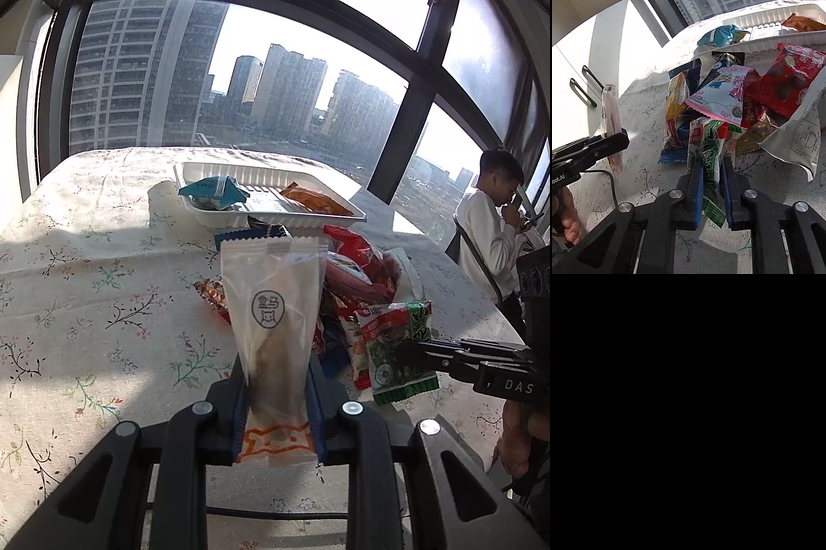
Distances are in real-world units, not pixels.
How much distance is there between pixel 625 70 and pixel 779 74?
1.886 ft

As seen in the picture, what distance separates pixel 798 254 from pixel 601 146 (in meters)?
0.198

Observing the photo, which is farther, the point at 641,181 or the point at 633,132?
the point at 633,132

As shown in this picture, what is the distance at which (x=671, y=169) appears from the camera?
0.226 m

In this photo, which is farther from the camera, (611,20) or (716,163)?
(611,20)

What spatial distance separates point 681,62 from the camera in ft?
1.329

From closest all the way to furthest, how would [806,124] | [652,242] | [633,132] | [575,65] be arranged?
[652,242]
[806,124]
[633,132]
[575,65]

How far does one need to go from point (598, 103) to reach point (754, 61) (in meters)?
0.506

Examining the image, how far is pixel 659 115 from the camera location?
0.312 metres

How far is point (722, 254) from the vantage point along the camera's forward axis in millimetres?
113

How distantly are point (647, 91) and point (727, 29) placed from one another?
24.0 centimetres

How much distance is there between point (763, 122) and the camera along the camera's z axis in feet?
0.484

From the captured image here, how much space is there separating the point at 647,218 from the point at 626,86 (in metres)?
0.601

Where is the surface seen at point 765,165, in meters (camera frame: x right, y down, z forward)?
(0.069, 0.027, 0.138)

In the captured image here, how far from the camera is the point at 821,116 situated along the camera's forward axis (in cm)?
9.9

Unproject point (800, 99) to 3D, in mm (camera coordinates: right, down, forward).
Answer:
(102, -33, 125)

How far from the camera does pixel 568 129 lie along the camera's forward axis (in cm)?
43.6

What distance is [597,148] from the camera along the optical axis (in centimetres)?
17.2

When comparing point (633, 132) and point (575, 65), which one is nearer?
point (633, 132)

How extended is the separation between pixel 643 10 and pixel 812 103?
781 mm

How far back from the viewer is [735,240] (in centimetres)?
11.5

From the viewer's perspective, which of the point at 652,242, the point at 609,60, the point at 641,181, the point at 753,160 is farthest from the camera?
the point at 609,60

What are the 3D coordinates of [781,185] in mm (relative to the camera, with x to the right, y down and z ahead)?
(75, 41, 118)
